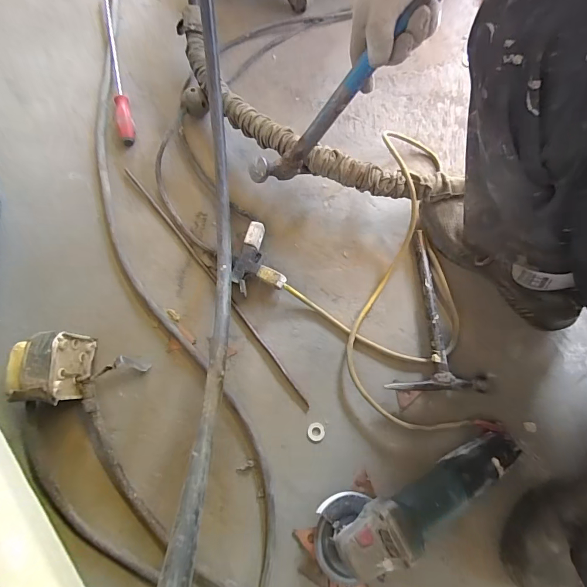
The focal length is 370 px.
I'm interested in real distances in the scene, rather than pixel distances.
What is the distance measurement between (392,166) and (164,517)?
612 mm

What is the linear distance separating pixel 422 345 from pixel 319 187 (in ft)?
0.984

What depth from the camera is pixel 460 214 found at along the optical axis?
543mm

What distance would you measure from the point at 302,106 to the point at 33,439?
2.157 ft

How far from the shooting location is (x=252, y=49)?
0.692 m

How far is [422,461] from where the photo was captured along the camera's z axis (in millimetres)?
472

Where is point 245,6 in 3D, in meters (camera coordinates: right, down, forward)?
(-0.096, -0.571, 0.727)

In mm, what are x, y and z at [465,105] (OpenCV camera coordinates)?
(307, -336, 654)

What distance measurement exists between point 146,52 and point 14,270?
1.537 ft

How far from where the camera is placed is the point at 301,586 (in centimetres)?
43.4

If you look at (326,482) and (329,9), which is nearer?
(326,482)

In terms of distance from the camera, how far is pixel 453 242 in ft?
1.763

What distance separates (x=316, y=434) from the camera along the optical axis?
1.623 ft

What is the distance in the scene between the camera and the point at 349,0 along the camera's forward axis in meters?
0.727

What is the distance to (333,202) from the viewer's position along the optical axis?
600mm

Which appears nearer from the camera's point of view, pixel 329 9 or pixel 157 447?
pixel 157 447

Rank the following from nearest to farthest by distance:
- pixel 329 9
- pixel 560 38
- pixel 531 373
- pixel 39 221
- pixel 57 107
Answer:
1. pixel 560 38
2. pixel 531 373
3. pixel 39 221
4. pixel 57 107
5. pixel 329 9

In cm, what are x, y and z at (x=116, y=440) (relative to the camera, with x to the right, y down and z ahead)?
(-23.3, 19.3, 48.2)

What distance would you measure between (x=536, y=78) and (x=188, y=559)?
369 mm

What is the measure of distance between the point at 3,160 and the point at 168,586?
0.697 metres

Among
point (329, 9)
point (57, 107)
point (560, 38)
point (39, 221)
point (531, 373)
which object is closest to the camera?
point (560, 38)

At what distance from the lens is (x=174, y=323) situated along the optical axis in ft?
1.743

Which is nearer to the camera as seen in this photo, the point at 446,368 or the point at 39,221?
the point at 446,368
